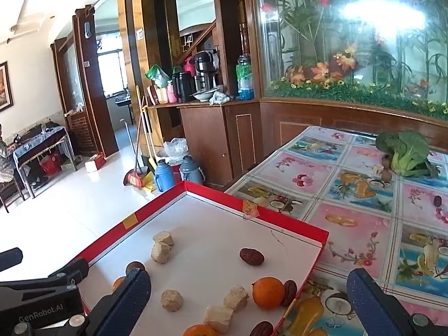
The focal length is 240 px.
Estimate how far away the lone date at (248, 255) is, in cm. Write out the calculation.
True size ≈ 3.1 cm
Edges: (240, 251), (263, 262)
Size in the image = √((263 − 240)² + (262 − 251)²) = 25 px
Distance = focal length × true size ÷ size in the image = 240 × 3.1 ÷ 25 = 29.8 cm
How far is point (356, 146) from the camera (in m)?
0.586
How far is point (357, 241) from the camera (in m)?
0.307
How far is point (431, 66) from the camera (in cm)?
85.9
